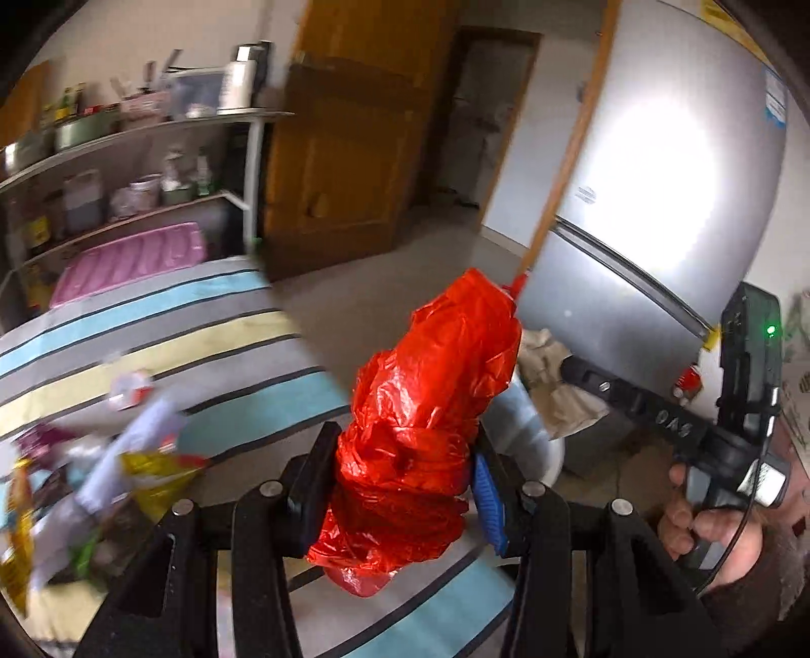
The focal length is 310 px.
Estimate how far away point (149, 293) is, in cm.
29.1
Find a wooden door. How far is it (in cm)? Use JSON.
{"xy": [355, 152], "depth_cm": 113.0}
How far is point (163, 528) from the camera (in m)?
0.050
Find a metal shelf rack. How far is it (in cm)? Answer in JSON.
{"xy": [251, 177], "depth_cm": 79.8}
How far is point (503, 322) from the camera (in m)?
0.095
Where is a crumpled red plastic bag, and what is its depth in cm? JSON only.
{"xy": [436, 385], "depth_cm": 8.8}
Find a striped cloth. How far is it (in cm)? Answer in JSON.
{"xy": [203, 324], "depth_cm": 27.9}
